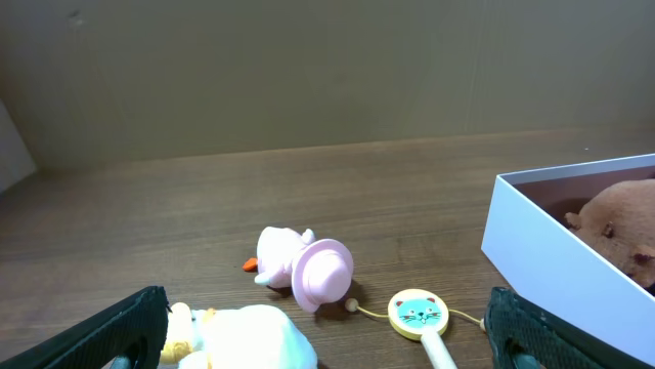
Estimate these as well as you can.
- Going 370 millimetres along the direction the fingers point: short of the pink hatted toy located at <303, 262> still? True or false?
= False
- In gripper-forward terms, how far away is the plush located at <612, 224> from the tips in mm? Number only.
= 163
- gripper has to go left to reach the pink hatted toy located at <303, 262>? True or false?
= True
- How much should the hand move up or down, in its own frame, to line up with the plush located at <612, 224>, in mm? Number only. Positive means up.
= -79
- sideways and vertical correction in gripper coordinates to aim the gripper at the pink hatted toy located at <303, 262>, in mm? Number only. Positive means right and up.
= -21, -110
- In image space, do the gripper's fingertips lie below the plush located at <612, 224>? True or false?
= True
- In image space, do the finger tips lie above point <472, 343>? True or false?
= True
